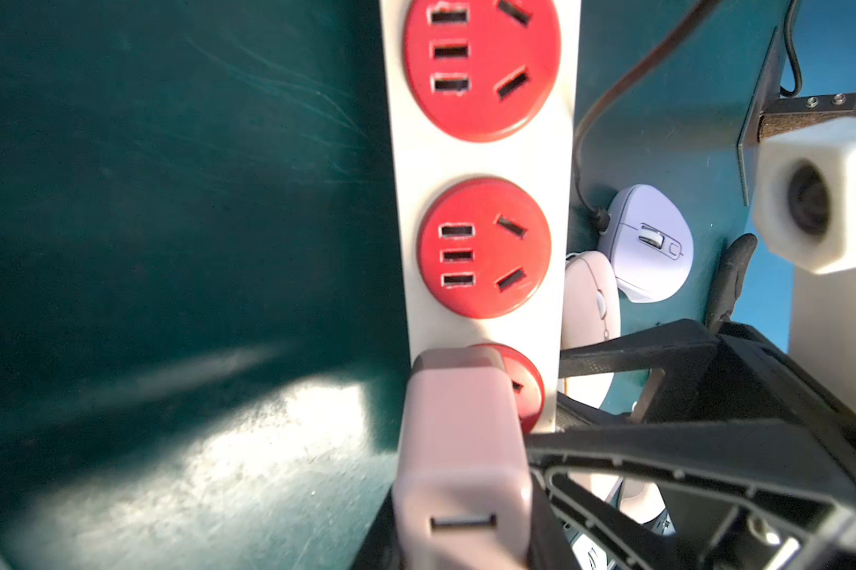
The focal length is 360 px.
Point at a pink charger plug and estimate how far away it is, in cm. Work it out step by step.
Location: (464, 456)
Opposite edges: (399, 459), (527, 459)
Apparent size = 527 - 399 = 128 px
Actual size: about 2.3 cm
Depth = focal length * actual size / apparent size = 360 * 2.3 / 128 = 6.5 cm
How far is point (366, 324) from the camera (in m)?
0.119
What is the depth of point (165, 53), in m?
0.073
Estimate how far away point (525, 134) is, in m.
0.083
